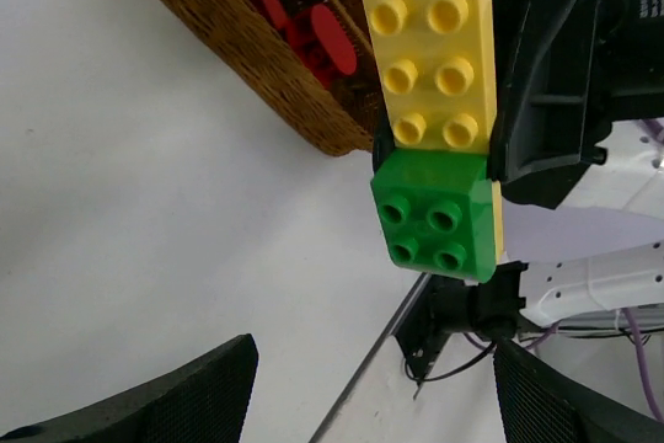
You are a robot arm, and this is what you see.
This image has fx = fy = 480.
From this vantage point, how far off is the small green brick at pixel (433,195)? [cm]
around 13.0 centimeters
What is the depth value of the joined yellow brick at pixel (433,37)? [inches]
around 4.6 inches
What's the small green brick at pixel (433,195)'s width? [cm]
around 3.3 centimeters
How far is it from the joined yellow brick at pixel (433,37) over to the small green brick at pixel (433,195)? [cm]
around 3.8 centimeters
